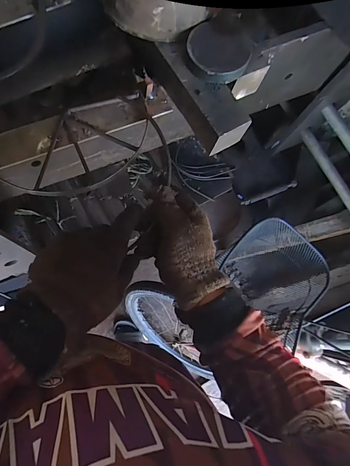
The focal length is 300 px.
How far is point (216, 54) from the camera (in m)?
0.378
